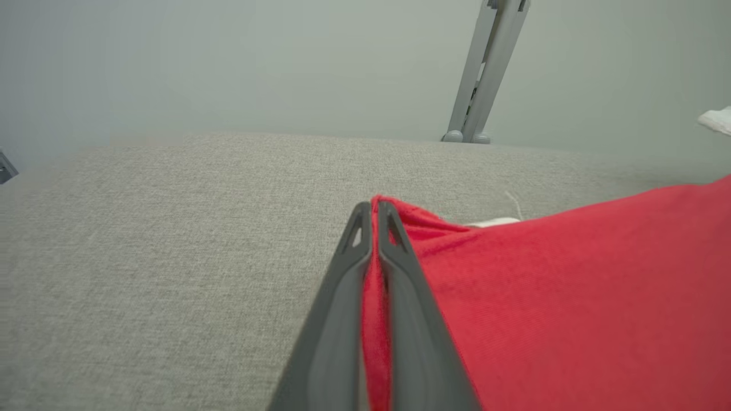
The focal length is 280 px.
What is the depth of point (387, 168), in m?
0.234
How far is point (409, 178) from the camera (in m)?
0.222
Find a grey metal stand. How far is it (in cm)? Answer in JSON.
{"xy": [501, 17], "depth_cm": 46.0}
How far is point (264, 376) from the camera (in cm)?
11.3
